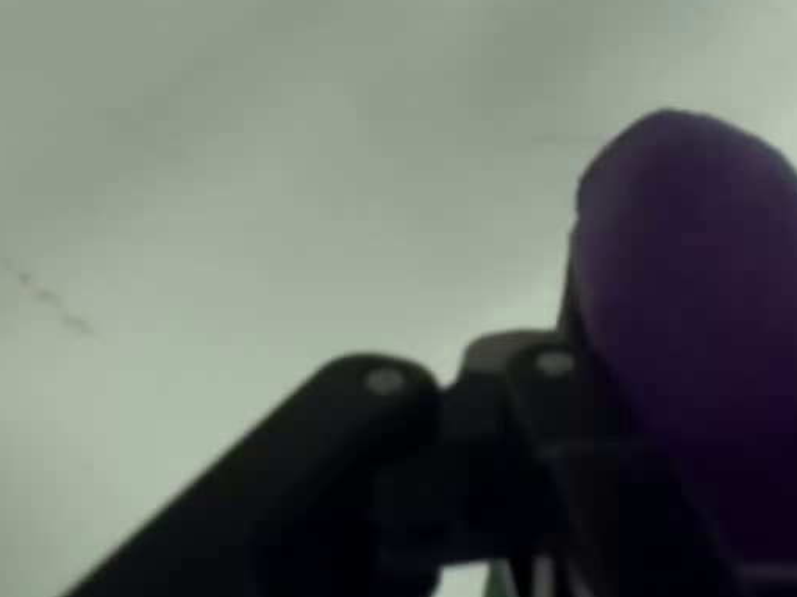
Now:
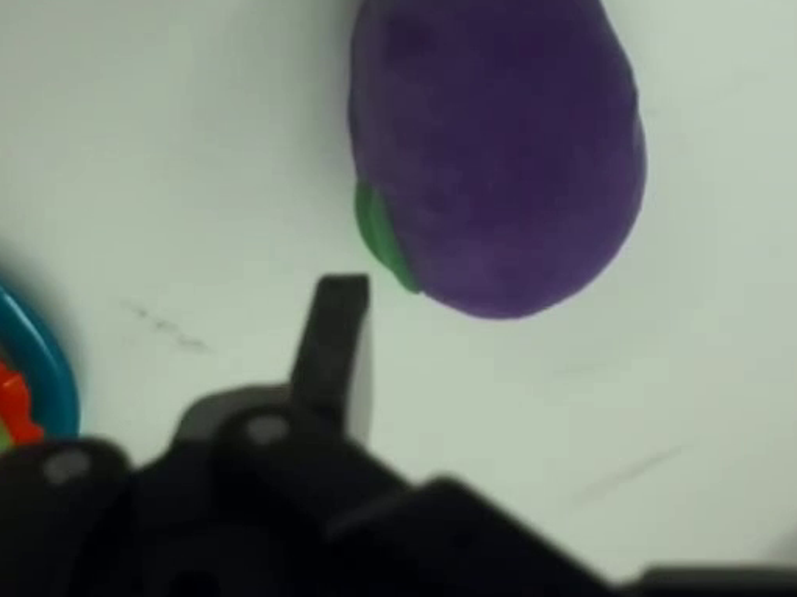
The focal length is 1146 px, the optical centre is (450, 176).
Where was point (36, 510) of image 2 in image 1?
on the gripper
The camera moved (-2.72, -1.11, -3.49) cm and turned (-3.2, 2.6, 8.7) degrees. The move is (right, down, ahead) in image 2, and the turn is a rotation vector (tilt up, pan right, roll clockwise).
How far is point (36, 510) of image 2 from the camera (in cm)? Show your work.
In image 1: it moves with the camera, so can't triangulate
Depth by eye ≈ 10.2 cm
